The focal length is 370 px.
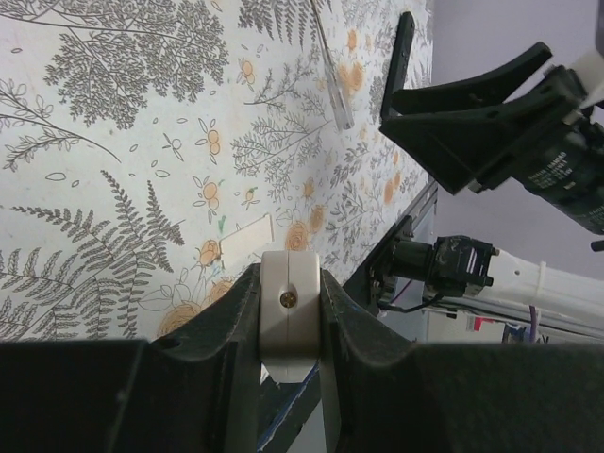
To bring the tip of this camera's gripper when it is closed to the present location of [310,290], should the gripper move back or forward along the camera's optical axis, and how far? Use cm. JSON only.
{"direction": "back", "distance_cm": 3.3}

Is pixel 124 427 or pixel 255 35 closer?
pixel 124 427

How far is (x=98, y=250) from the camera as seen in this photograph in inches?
7.66

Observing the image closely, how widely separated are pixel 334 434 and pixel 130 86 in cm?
19.2

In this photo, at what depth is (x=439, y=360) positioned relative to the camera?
0.110 ft

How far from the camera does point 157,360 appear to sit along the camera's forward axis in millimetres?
41

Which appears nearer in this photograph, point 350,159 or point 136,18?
point 136,18

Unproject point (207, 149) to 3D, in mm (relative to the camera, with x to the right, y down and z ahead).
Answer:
(-59, -54, 248)

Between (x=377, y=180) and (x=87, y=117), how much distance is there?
15.91 inches

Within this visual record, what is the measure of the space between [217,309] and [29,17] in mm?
154

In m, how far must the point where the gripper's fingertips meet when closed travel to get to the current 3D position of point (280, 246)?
0.191

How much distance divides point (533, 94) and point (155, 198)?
24.9cm

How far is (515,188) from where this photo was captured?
738 mm

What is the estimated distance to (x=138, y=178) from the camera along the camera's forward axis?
0.682ft

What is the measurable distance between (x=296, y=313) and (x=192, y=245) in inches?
6.08

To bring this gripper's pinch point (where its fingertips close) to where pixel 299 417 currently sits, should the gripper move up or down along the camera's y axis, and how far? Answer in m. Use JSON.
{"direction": "down", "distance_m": 0.199}

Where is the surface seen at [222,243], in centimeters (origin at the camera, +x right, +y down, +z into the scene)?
(-5.3, 1.0, 27.4)

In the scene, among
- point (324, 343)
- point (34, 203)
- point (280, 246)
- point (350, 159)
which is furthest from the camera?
point (350, 159)

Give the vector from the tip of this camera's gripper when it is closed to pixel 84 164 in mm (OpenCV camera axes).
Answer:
(-103, -50, 32)

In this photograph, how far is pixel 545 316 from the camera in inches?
27.63

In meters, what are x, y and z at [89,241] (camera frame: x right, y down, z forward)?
(-0.106, 0.006, 0.189)

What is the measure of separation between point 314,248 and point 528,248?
1.975 ft

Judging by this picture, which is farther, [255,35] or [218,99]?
[255,35]

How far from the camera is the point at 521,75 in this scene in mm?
284

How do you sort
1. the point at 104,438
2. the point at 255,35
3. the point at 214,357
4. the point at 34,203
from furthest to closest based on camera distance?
the point at 255,35 > the point at 34,203 > the point at 214,357 > the point at 104,438

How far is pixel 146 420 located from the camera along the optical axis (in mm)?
40

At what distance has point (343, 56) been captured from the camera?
1.262 ft
